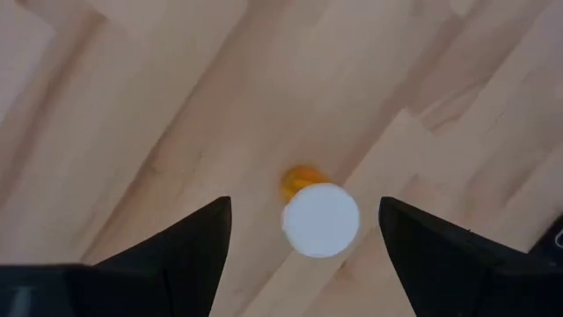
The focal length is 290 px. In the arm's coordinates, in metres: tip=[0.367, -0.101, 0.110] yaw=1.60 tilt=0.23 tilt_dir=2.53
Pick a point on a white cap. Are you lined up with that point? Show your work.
White cap: pixel (321, 211)
Spot straight below the gripper: (276, 160)
Gap right in the image ≈ 0.019 m
Gap up in the image ≈ -0.021 m
Image right, in the arm's axes = (cos(yaw), sin(yaw)) = (cos(1.60), sin(1.60)) = (-0.029, 1.000)
Image up, in the arm's axes = (-sin(yaw), cos(yaw)) = (-1.000, -0.029)
Move = gap right × image right + gap up × image up = 0.019 × (-0.029, 1.000) + (-0.021) × (-1.000, -0.029) = (0.020, 0.020) m
New position = tip + move = (0.367, -0.101) + (0.020, 0.020) = (0.387, -0.081) m
Length of the move = √(0.020² + 0.020²) = 0.028 m
Lined up (within 0.02 m)? 0.028 ≥ 0.02, so no
